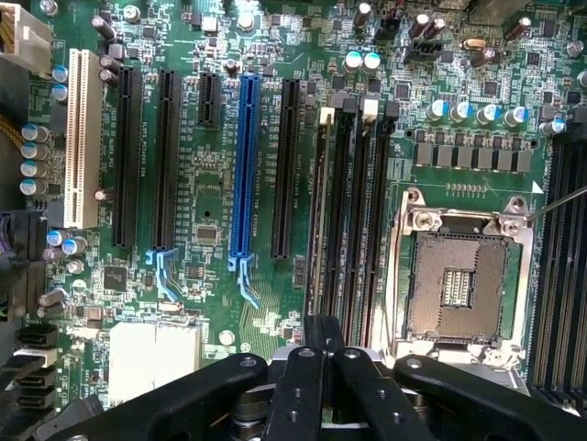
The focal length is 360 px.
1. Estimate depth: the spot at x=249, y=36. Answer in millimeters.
185
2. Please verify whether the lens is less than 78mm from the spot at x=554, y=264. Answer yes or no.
no
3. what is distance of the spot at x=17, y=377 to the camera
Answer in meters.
0.174
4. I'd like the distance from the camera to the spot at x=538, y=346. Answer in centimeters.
19.3
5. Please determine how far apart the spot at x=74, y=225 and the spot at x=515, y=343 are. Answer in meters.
0.238
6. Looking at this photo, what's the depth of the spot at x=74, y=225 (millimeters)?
175
